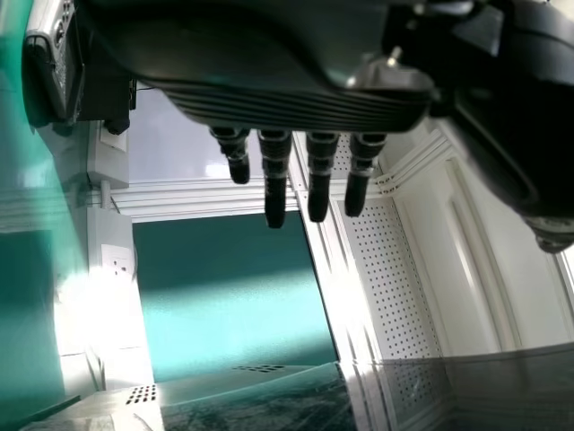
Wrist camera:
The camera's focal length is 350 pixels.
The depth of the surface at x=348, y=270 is 82.1 cm.
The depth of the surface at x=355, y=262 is 84.8 cm.
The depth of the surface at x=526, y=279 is 65.0 cm.
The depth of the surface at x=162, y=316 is 61.7 cm.
